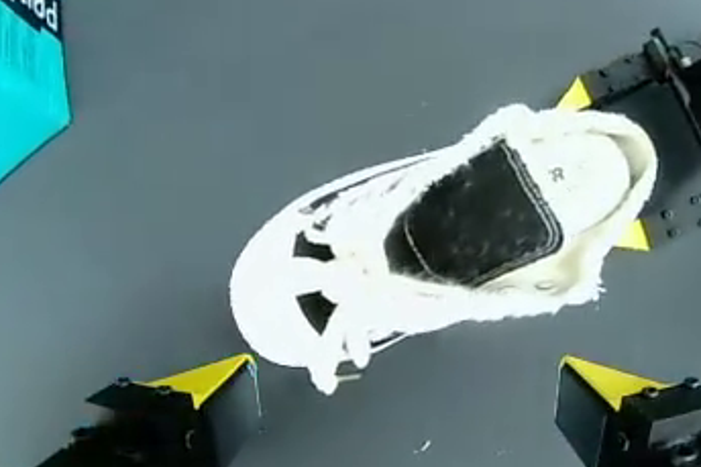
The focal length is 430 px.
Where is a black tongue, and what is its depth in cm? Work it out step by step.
Location: (483, 223)
Endpoints: (398, 272), (537, 190)
Apparent size = √((537 − 398)² + (272 − 190)²) = 161 px
Real size ≈ 6.7 cm
Depth = focal length × real size / apparent size = 430 × 6.7 / 161 = 17.9 cm
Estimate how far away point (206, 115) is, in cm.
26.8
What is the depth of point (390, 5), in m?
0.284
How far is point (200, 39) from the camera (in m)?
0.274
